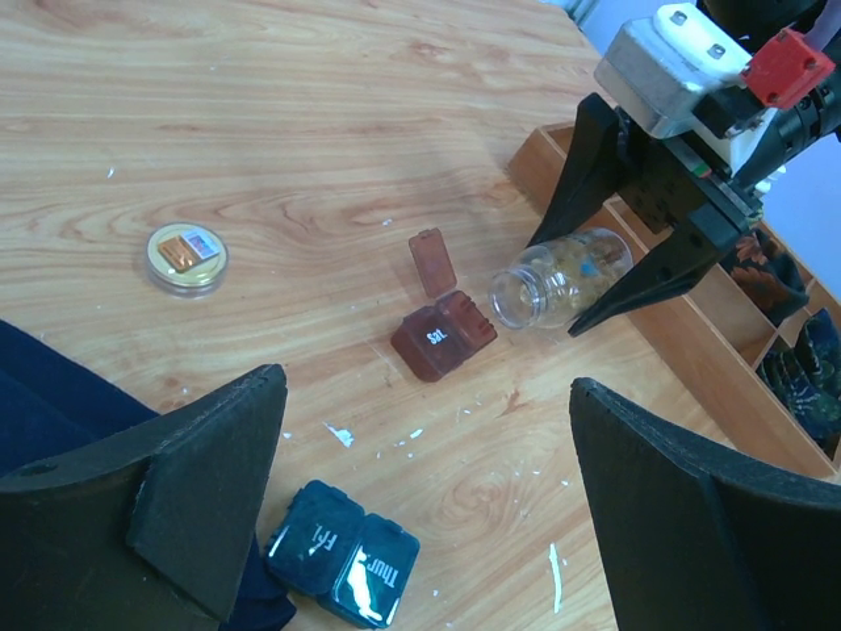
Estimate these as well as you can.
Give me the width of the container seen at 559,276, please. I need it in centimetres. I'd put it at 4.7 centimeters.
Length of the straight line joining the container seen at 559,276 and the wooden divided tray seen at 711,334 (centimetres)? Roughly 17.5 centimeters.
